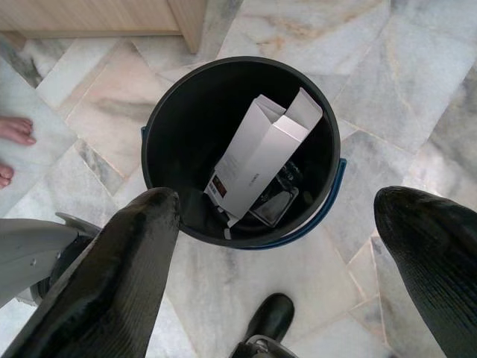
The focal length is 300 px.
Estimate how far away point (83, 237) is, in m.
0.332
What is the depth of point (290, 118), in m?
0.474
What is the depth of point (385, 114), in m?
0.713
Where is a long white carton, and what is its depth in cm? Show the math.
Position in the image: (257, 160)
Endpoints: (235, 133), (280, 169)
Apparent size = √((280 − 235)² + (169 − 133)²) = 58 px
Real size ≈ 10.4 cm
Depth = focal length × real size ÷ apparent size = 300 × 10.4 ÷ 58 = 53.8 cm
